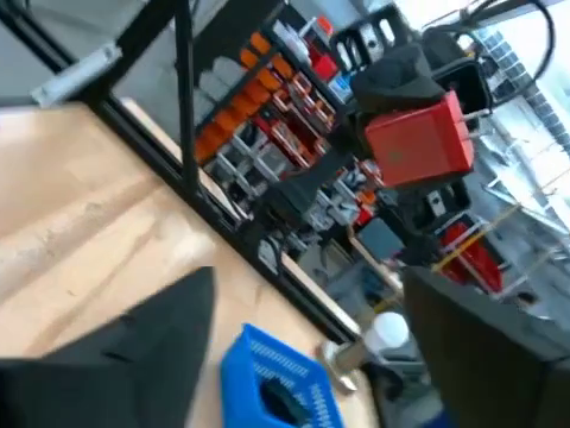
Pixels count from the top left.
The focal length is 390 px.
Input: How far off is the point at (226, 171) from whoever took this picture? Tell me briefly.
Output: It's about 91.0 inches away.
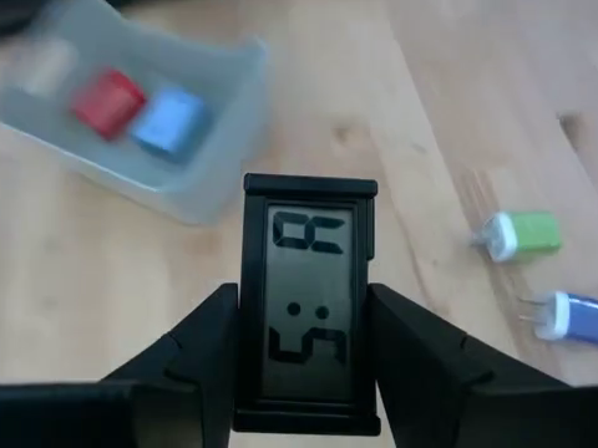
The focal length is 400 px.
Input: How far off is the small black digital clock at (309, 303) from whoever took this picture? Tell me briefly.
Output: It's about 3.9 inches away.
